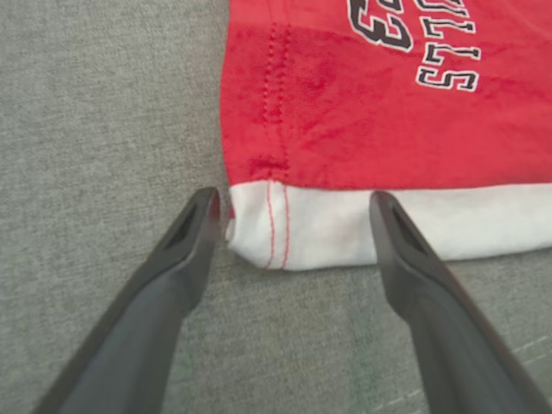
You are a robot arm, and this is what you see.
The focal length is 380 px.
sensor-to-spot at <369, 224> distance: 0.11 meters
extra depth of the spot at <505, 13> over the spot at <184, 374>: 0.05 meters
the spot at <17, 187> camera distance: 0.10 meters
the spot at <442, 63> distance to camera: 0.13 meters
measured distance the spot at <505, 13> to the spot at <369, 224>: 0.11 meters
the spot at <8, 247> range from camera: 0.10 meters
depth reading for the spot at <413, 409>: 0.11 meters
